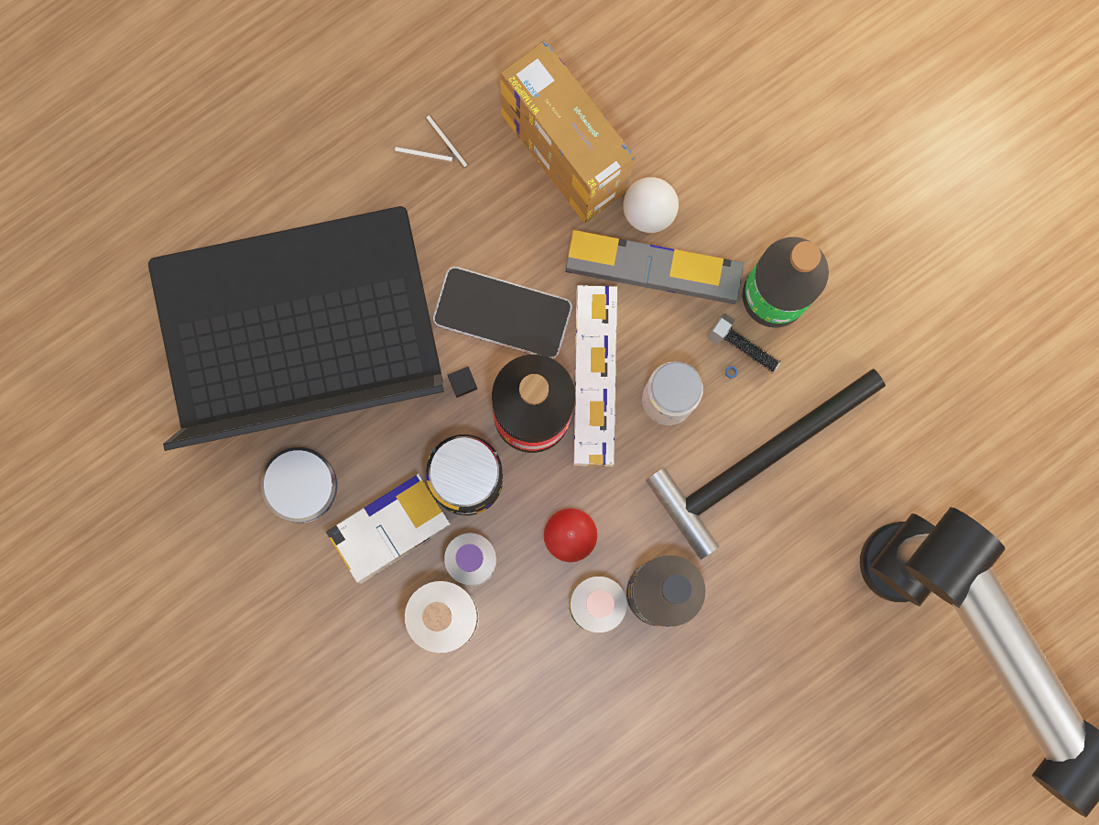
- Where along the depth axis is the spot at pixel (971, 551), counting from the camera?
(a) 2.39 meters
(b) 1.50 meters
- (a)
- The bottle seen at (666, 591) to the laptop seen at (295, 326), how far?
(a) 0.58 meters
(b) 0.27 meters
- (a)
- 1.1 meters: is the bottle seen at (666, 591) farther than that from the camera?
(a) Yes
(b) No
- (a)
- How far from the spot at pixel (579, 545) is the can seen at (299, 485)?
(a) 0.10 meters
(b) 0.32 meters
(c) 0.15 meters
(d) 0.22 meters
- (b)
- Compute the depth of the can seen at (299, 485) in camera coordinates.
(a) 5.21 meters
(b) 2.72 meters
- (b)
